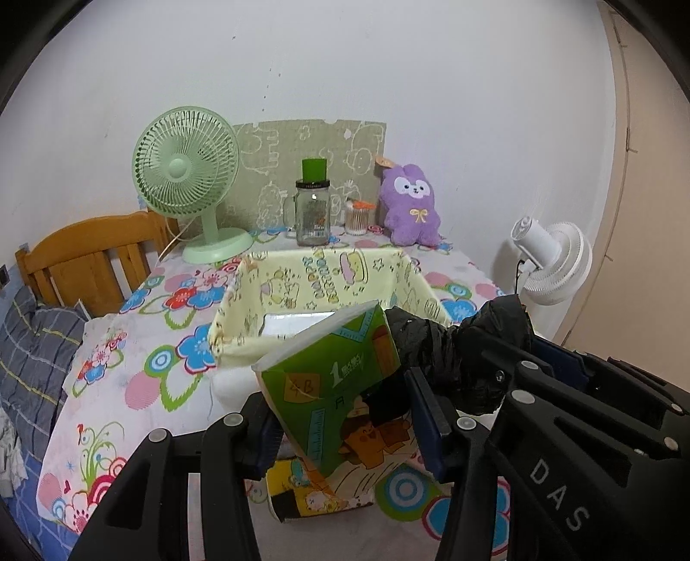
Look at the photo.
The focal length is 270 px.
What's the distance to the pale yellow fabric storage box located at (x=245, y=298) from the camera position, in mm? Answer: 267 millimeters
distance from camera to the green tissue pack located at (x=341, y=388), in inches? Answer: 3.7 inches
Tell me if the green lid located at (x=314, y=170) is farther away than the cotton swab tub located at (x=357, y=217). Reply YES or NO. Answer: NO
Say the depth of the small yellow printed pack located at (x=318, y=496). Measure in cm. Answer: 14.9 centimeters
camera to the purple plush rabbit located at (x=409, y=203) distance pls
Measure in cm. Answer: 56.1 centimeters
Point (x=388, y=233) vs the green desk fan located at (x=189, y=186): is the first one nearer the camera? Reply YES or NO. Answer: NO
